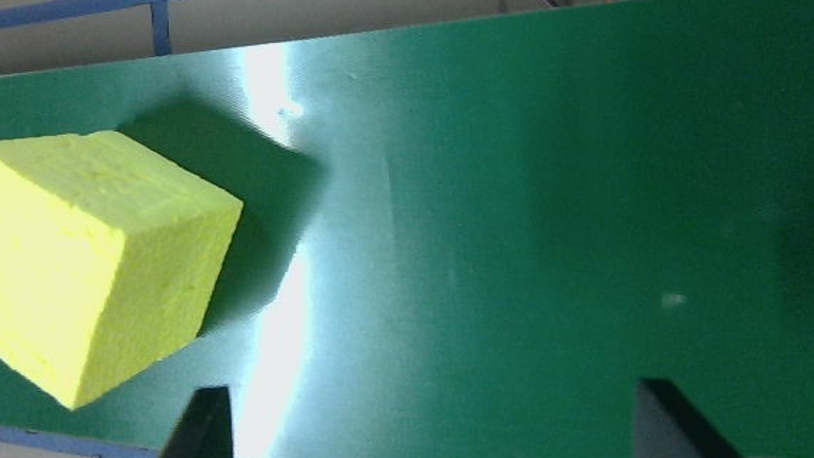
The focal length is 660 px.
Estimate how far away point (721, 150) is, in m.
0.177
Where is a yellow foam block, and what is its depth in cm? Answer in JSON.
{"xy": [82, 266], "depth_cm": 18.7}
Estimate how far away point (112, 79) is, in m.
0.248
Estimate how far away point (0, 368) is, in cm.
28.1
